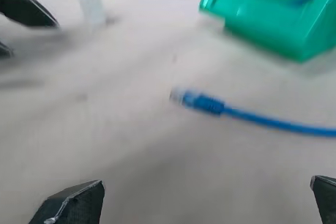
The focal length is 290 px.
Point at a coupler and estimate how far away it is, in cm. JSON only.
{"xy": [91, 2], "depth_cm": 29.0}
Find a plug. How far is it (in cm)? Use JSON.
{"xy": [196, 101], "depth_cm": 19.6}
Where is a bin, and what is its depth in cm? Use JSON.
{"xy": [280, 31], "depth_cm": 22.7}
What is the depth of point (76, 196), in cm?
7.8
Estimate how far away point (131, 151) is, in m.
0.168
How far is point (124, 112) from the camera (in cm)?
19.7
